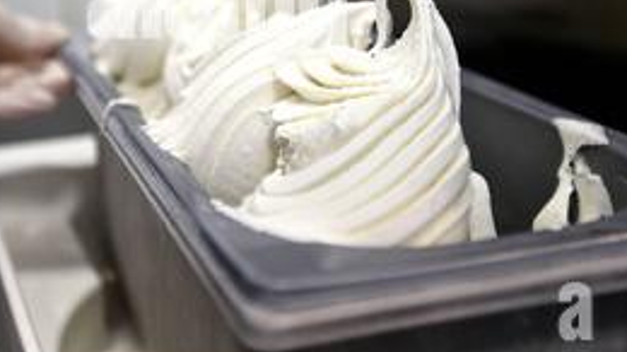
> What's the depth of the white gelato swirl at (336, 128) in this frame?
Approximately 20.2 in.
> Depth-wise, which is further back, the spot at pixel (136, 49) or the spot at pixel (266, 90)?
The spot at pixel (136, 49).
> Find the depth of the spot at pixel (355, 273).
Approximately 18.0 in.
> I'm checking: the spot at pixel (415, 177) further than 40 in from the camera? (Y/N)
N.
> How far is the white gelato swirl at (336, 128) from the spot at pixel (355, 273)?
Approximately 2.9 in.
> How far is the spot at pixel (415, 177) away from the spot at pixel (136, 49)?
Approximately 8.5 in.
